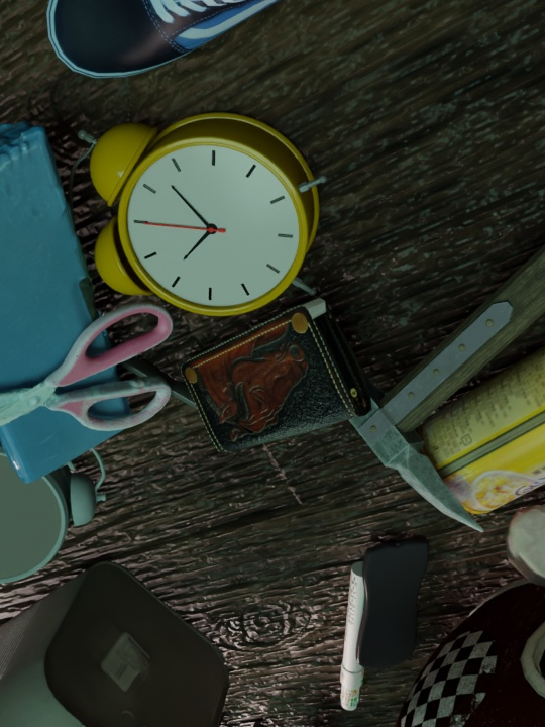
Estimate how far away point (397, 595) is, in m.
0.66
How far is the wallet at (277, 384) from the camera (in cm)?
56.8
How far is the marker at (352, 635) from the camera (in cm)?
69.7
